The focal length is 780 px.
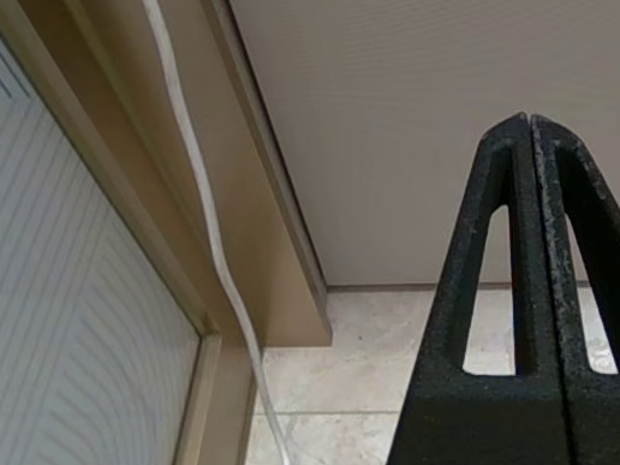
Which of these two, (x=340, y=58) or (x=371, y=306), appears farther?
(x=371, y=306)

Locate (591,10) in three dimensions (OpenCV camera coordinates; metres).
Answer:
(0.186, -0.148, 0.492)

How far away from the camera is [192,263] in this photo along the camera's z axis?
2.217 ft

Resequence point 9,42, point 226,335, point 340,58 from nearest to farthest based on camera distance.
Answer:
1. point 9,42
2. point 340,58
3. point 226,335

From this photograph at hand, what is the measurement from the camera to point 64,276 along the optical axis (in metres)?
0.519

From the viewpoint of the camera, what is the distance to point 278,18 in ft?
1.766

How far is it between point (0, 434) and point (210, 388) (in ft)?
0.922

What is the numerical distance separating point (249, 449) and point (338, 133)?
0.339m

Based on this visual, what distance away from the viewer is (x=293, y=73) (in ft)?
1.916

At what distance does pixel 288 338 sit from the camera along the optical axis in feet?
2.772

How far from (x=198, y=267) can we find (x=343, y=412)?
223 millimetres

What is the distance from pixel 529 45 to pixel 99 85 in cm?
28.3

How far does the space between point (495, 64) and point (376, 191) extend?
0.189 metres

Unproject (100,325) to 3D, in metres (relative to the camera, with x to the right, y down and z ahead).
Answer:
(-0.137, 0.060, 0.567)

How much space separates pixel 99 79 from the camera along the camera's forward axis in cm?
51.7

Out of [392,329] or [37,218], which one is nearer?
[37,218]

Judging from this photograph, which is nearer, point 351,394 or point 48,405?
point 48,405

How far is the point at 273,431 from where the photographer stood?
77.8 cm

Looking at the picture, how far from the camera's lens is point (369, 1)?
0.514 metres

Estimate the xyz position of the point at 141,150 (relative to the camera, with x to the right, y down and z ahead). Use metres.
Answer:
(-0.116, -0.059, 0.583)

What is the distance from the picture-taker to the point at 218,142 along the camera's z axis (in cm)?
59.1

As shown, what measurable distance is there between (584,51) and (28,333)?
0.394 meters

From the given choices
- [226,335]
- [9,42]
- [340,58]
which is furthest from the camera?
[226,335]
